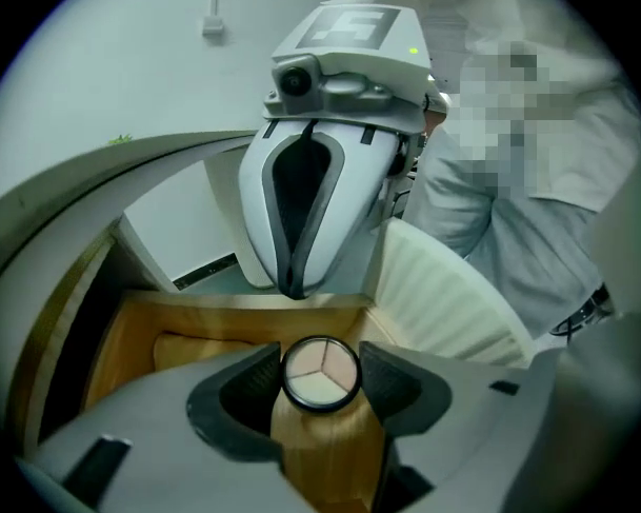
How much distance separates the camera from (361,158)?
0.097m

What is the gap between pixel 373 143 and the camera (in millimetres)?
96

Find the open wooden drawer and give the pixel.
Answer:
(129,334)

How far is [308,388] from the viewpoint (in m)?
0.062

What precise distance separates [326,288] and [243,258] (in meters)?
0.480

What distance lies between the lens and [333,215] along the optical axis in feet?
0.327

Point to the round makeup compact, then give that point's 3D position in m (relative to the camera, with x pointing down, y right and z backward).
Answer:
(321,370), at (0.056, 0.001, -0.068)

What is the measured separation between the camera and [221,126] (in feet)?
1.872

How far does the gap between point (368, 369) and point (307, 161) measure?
0.465 ft

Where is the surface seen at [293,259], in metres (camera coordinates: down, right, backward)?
(0.002, -0.018, -0.102)

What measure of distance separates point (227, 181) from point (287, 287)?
56.0cm

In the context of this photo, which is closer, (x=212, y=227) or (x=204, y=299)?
(x=204, y=299)

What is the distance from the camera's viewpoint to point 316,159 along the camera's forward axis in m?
0.116

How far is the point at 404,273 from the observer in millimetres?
99

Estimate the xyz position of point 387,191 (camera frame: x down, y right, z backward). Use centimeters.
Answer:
(-64.4, 65.9, -143.7)

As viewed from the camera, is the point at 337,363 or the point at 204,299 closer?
the point at 337,363

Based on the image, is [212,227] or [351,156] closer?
[351,156]

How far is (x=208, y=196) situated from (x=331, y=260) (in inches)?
39.18

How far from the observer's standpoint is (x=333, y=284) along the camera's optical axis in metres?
0.918
